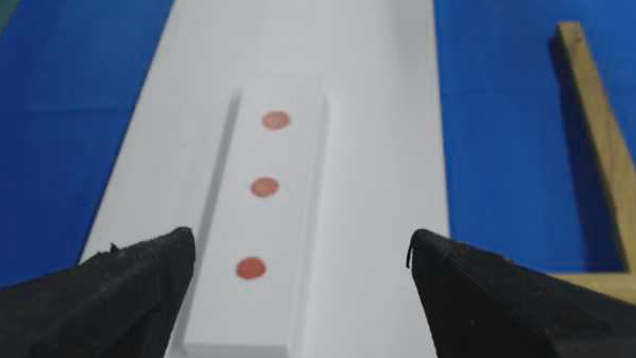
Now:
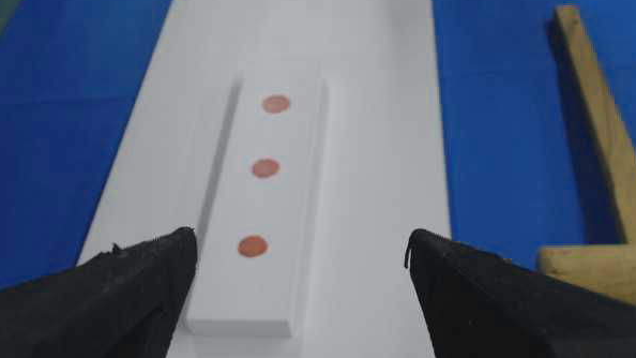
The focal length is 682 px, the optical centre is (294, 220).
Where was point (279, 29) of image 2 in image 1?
[280, 40]
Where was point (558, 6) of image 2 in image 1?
[561, 23]
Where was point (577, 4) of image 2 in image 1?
[581, 22]
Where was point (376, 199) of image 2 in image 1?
[375, 219]
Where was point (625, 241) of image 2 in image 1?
[627, 270]
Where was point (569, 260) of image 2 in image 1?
hidden
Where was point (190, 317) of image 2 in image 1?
[187, 340]
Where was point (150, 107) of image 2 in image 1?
[148, 119]
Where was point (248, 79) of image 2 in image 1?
[248, 93]
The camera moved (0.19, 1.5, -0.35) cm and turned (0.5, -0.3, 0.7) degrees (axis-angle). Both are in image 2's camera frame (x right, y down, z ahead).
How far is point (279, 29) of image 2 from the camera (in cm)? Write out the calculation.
Match in image 1: (280, 40)
Lens distortion: small
Corrected for the turn = (280, 40) rotated by (-0.5, 0.3, -0.7) degrees = (281, 47)
Parallax in y = 47 − 29 = 18 px
Pixels from centre = 47 − 220 = -173 px
Depth = (focal length × move down − pixels from centre × move ahead) ÷ parallax = (682 × 1.5 − (-173) × (-0.35)) ÷ 18 = (1023 − 60.55) ÷ 18 = 962.45 ÷ 18 = 53.5 cm
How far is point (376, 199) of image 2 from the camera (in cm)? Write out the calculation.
Match in image 1: (375, 219)
Lens distortion: small
Corrected for the turn = (375, 219) rotated by (-0.5, 0.3, -0.7) degrees = (379, 224)
Parallax in y = 224 − 199 = 25 px
Pixels from centre = 224 − 220 = 4 px
Depth = (focal length × move down − pixels from centre × move ahead) ÷ parallax = (682 × 1.5 − 4 × (-0.35)) ÷ 25 = (1023 − (-1.4)) ÷ 25 = 1024.4 ÷ 25 = 41.0 cm
